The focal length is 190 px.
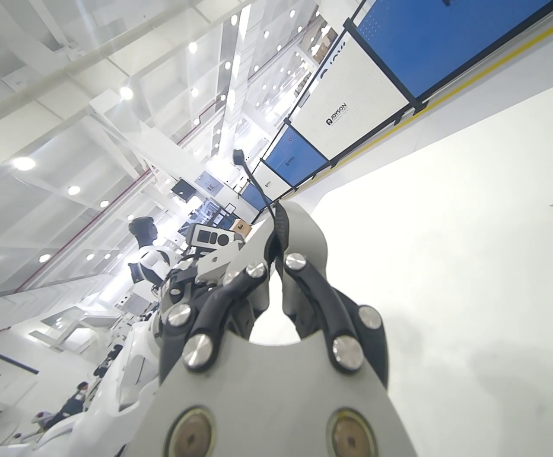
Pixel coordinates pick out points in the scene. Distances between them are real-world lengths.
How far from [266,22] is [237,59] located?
3.926 feet

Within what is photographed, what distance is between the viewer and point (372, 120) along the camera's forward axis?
2.508 metres

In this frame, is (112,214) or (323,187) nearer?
(323,187)

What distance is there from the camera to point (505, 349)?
15.7 centimetres

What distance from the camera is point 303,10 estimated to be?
5.543 metres

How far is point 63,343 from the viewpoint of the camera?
3650mm

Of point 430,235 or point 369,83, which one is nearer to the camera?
point 430,235

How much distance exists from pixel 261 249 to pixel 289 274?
24 mm

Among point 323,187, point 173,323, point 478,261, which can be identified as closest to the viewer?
point 173,323

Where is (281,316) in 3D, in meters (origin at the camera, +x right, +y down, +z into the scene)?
(-0.018, 0.238, 0.449)

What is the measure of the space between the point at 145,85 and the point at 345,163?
13.548ft

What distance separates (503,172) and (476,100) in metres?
1.988

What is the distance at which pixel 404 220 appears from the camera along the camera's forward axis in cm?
33.6

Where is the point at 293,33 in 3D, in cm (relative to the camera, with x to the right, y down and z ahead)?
(13.5, -535.8, 571.9)

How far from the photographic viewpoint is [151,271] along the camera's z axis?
1.374 metres

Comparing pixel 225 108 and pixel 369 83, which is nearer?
pixel 369 83

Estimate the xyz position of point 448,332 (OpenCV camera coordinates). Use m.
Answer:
(0.160, 0.118, 0.193)

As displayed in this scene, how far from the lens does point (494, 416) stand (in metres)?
0.140

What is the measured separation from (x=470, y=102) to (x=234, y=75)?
523.5 centimetres

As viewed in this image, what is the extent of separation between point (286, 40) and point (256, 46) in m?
1.321

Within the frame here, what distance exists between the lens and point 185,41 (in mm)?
3489

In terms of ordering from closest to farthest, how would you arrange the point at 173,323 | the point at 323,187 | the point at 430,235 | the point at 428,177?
the point at 173,323
the point at 430,235
the point at 428,177
the point at 323,187

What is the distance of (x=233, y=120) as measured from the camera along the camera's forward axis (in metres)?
5.907
